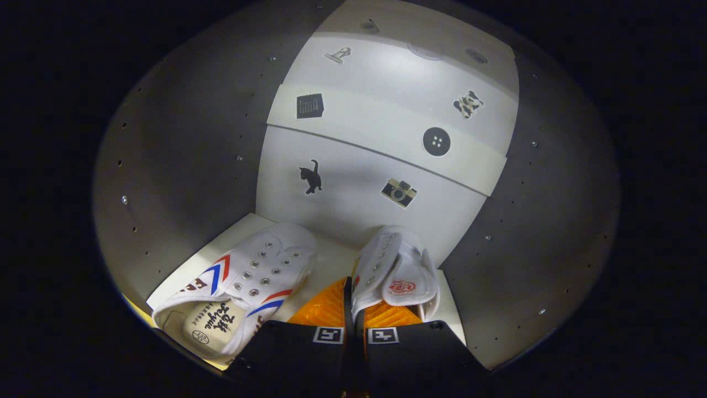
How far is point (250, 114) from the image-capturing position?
0.539 ft

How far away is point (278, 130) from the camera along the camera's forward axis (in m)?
0.212

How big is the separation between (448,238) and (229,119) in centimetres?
34.2

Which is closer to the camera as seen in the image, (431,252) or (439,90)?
(439,90)

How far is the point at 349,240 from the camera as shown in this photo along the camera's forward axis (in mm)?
272

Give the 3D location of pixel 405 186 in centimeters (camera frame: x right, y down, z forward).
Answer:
(6.1, -3.0, 22.7)

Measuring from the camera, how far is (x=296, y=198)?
0.253 m

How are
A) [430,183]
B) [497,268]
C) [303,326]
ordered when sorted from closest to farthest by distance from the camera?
[303,326] < [497,268] < [430,183]

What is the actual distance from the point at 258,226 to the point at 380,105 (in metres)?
0.255

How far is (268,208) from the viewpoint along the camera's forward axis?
10.51 inches

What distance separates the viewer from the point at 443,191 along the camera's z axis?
8.77 inches

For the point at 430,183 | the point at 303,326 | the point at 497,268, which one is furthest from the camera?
the point at 430,183

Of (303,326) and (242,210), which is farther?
(242,210)

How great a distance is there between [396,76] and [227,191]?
0.270m

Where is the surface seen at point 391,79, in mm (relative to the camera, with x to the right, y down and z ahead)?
(42, -182, 171)

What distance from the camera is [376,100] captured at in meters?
0.186

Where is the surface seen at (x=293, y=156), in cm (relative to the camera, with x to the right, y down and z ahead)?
(-8.7, -7.8, 22.6)

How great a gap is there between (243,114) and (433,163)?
24.3 centimetres

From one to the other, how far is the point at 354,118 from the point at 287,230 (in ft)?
0.627

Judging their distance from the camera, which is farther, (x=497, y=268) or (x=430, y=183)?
(x=430, y=183)

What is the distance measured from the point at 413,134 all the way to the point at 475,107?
0.106m

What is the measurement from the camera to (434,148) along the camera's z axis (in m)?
0.201

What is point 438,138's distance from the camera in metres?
0.195
